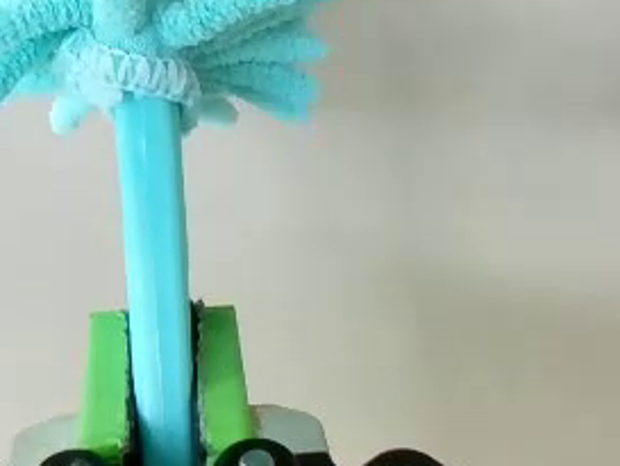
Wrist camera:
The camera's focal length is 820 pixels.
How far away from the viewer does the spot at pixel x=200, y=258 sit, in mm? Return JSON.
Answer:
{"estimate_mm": 297}
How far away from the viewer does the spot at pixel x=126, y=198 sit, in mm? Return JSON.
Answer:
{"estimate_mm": 124}
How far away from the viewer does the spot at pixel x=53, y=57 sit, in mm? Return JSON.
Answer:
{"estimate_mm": 122}
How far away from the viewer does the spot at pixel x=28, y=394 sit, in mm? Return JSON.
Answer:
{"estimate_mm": 359}
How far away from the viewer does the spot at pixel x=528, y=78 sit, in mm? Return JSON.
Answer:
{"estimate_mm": 229}
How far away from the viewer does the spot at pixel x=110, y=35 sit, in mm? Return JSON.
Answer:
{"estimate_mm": 115}
